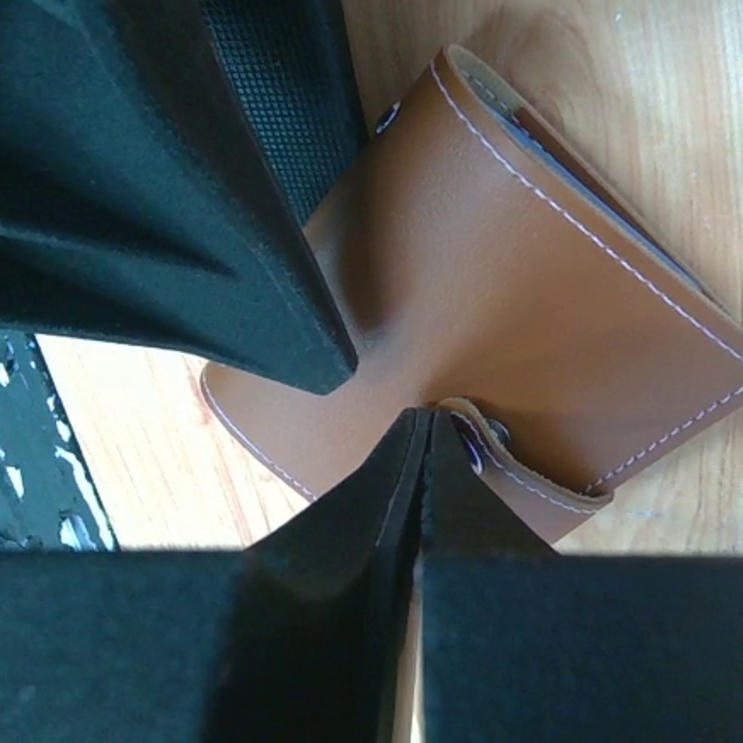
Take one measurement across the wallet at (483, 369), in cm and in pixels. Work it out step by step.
Real span ≈ 7.8 cm
Edges: (319, 208), (611, 495)
Span in pixels = √((611 − 319)² + (495 − 208)²) = 409 px
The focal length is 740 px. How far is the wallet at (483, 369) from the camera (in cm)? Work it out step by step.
Distance = focal length × real span ÷ span in pixels = 740 × 7.8 ÷ 409 = 14.1 cm
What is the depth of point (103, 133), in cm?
9.0
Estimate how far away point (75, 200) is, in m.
0.099
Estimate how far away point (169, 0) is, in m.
0.075
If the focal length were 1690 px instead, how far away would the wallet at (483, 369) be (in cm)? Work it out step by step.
Distance = focal length × real span ÷ span in pixels = 1690 × 7.8 ÷ 409 = 32.2 cm
